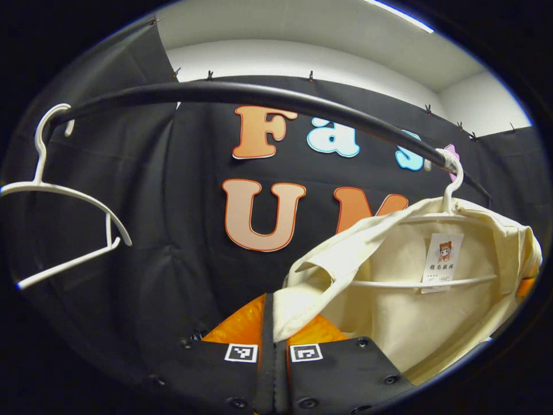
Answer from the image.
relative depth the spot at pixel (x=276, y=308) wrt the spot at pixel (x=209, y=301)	-63 centimeters.
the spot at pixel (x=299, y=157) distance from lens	75 centimeters.
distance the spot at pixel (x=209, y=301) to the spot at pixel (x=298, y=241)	55 centimeters.
